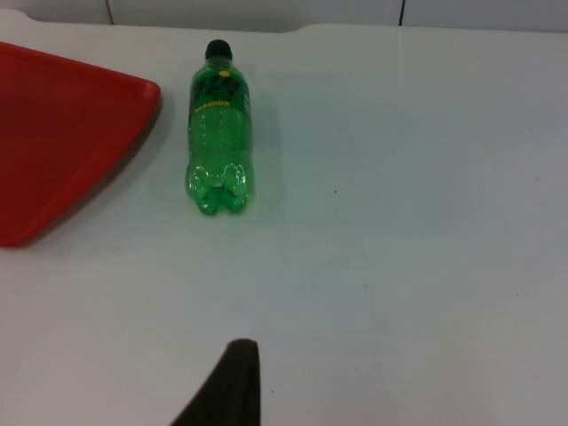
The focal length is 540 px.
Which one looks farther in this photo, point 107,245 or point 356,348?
point 107,245

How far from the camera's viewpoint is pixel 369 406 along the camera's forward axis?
39.3 cm

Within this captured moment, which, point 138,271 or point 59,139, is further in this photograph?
point 59,139

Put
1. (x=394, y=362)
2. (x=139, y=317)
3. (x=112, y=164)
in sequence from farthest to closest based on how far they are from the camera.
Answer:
1. (x=112, y=164)
2. (x=139, y=317)
3. (x=394, y=362)

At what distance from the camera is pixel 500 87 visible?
25.24 inches

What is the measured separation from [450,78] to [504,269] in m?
0.28

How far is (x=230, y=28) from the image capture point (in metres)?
0.76

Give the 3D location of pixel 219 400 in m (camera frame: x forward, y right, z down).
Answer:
(0.086, -0.010, 0.027)

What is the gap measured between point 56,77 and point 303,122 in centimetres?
30.3

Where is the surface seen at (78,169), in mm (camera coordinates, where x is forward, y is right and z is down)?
(548, -206, -60)

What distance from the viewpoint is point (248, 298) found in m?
0.45

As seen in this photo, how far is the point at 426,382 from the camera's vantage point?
1.325ft

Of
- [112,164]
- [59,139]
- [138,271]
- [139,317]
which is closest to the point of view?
[139,317]

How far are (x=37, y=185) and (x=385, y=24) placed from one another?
496 millimetres

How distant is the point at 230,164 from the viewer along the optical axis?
482 millimetres

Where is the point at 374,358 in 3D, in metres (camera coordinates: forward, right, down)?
(0.417, 0.071, 0.100)

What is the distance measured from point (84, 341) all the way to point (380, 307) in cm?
23.8

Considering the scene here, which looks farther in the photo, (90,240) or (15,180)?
(15,180)

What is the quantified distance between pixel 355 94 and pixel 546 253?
0.913 ft

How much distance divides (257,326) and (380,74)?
0.38 metres

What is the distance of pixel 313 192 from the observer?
1.749 ft

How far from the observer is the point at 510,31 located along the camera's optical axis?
72.5cm

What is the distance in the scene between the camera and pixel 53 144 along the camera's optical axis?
1.886 feet
